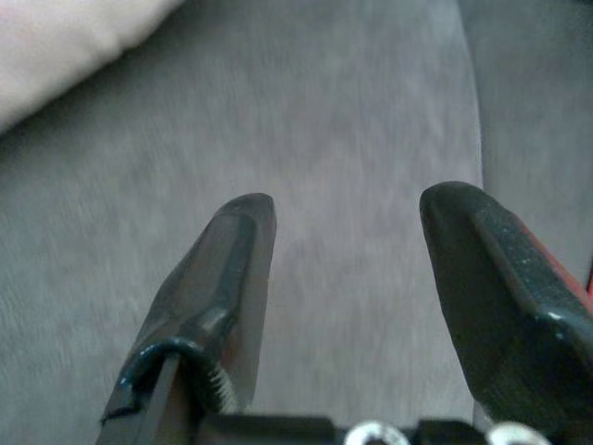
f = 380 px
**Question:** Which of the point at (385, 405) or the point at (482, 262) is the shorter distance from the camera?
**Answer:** point at (482, 262)

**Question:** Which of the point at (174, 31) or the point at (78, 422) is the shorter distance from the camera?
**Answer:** point at (78, 422)

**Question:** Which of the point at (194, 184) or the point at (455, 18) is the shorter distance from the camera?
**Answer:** point at (194, 184)

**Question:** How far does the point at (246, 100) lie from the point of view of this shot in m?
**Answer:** 0.265

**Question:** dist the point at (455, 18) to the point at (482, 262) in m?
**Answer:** 0.392

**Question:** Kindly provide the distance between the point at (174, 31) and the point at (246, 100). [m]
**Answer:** 0.076

